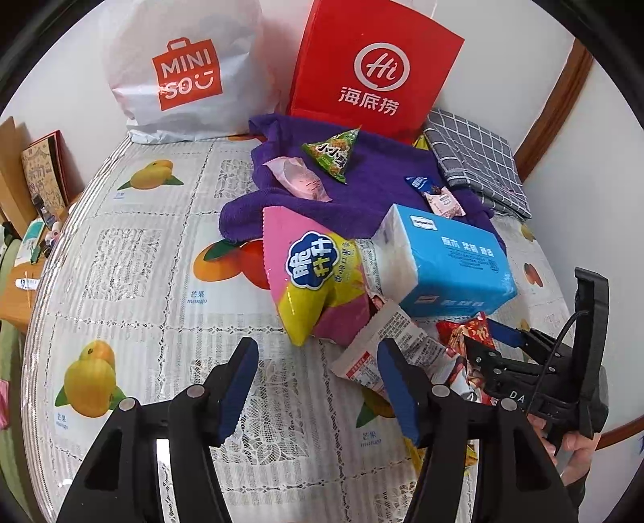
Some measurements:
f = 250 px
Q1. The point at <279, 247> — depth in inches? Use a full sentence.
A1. The estimated depth of the point at <279, 247> from the camera is 6.6 in.

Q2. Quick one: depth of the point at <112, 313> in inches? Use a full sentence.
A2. From where the picture was taken, the point at <112, 313> is about 5.9 in away.

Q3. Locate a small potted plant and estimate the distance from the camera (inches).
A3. The camera can't see the small potted plant from here.

